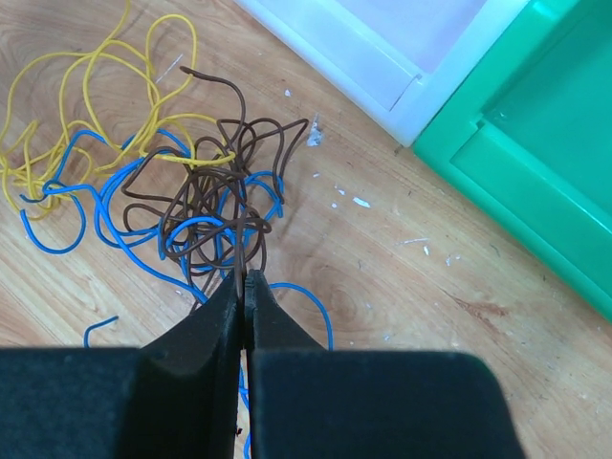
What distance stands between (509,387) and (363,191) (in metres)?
0.110

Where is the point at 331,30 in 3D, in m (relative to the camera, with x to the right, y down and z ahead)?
(0.010, -0.085, 0.177)

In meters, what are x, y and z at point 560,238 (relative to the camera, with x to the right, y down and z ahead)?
(0.094, 0.003, 0.161)

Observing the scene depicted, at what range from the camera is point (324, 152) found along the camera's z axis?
0.213 meters

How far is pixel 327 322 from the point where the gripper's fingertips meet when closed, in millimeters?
68

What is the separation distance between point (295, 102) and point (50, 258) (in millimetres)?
164

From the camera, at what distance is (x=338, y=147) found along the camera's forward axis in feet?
0.697

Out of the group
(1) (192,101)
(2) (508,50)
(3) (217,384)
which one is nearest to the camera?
(3) (217,384)

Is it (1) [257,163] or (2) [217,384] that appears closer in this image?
(2) [217,384]

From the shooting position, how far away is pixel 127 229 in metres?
0.218

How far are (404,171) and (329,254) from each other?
0.055 meters

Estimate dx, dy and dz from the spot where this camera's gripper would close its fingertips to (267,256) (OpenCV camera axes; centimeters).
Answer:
(0.1, -0.5, 6.1)

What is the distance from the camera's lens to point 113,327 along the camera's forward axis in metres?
0.212

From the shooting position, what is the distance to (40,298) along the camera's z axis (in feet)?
0.716

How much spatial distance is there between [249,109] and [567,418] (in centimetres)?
20.7

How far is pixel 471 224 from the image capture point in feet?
0.663

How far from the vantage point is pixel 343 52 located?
0.582 feet

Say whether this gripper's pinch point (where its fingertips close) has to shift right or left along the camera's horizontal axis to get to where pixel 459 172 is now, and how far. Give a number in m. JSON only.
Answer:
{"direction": "right", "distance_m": 0.082}

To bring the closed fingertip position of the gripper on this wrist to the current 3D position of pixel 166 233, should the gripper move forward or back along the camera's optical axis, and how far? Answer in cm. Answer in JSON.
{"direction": "forward", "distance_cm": 5.2}

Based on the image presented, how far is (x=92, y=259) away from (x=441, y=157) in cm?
18.5

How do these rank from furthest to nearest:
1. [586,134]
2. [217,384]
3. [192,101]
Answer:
[192,101]
[586,134]
[217,384]

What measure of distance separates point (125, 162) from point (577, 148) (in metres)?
0.227

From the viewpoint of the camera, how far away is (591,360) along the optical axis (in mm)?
191

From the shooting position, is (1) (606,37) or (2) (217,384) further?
(1) (606,37)

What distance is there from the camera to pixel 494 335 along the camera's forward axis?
195mm

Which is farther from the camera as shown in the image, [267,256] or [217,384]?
[267,256]

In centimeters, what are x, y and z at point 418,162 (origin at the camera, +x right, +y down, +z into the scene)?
(5.4, -3.3, 20.8)
